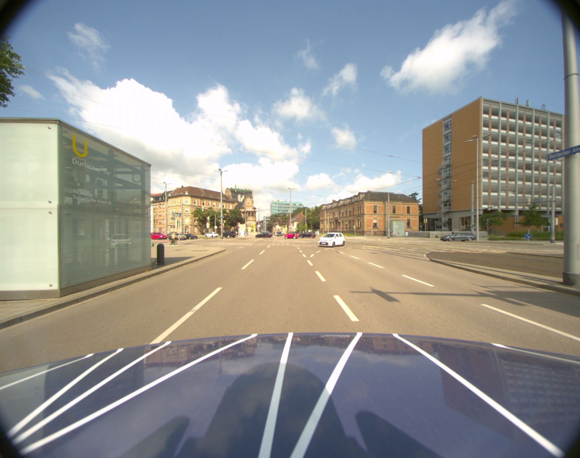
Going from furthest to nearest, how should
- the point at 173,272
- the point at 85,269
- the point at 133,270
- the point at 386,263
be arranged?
the point at 386,263, the point at 173,272, the point at 133,270, the point at 85,269

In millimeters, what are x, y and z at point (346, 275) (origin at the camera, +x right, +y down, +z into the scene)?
(2056, 1658, 7616)

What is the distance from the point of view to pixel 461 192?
60.4 metres

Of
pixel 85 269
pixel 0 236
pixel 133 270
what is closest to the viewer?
pixel 0 236

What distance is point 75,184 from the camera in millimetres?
5134

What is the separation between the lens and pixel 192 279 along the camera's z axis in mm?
7520

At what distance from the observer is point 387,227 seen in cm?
6113

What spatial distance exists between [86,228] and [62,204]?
0.86m

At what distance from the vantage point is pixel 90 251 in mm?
5533

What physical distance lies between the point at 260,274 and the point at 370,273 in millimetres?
4408

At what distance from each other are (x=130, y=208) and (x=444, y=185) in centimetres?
8129

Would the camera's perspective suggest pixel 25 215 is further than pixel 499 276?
No

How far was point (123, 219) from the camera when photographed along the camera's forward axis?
6694 millimetres

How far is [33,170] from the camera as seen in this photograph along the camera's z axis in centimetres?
438

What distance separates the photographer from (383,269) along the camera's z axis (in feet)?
29.6

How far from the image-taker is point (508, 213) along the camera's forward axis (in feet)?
169

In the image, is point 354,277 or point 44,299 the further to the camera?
point 354,277

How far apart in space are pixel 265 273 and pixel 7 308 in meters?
6.37

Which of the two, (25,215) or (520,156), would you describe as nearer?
(25,215)

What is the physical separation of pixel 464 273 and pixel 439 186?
244ft

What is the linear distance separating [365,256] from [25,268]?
545 inches

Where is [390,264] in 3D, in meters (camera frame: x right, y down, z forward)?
(4.94, 1.68, 10.16)

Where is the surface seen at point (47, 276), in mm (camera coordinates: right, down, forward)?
(-5377, 1006, 4490)
